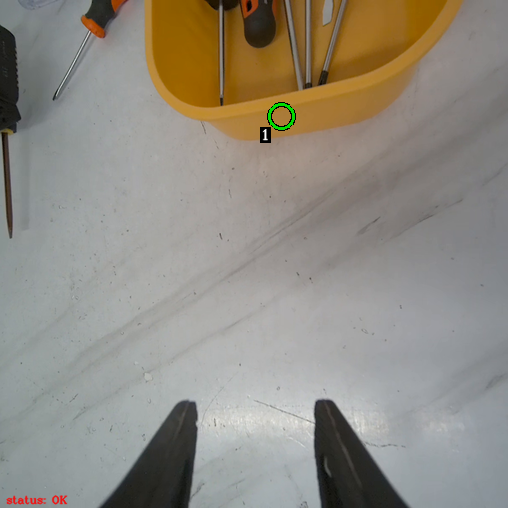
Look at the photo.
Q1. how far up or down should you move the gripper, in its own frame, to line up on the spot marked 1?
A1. Up: 81 mm

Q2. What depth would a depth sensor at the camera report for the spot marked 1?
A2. 156 mm

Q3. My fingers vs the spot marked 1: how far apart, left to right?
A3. Right: 13 mm

